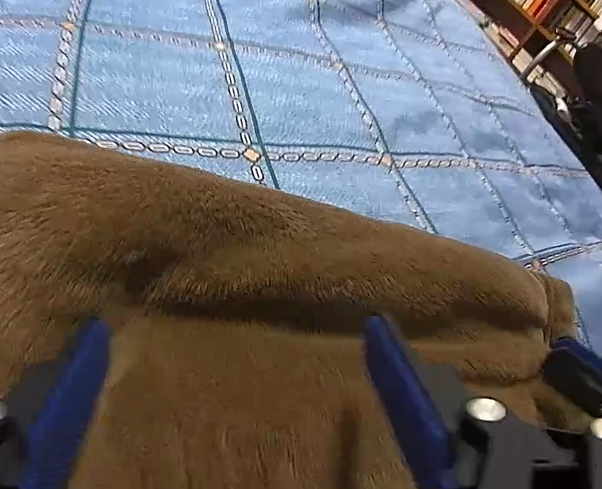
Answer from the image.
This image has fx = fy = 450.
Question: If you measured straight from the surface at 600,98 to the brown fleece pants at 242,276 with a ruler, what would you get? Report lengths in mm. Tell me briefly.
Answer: About 1779 millimetres, straight-line.

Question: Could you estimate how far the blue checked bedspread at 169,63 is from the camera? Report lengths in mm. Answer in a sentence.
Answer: It's about 311 millimetres away.

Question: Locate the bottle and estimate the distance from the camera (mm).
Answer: No bottle in view, so I can't say.

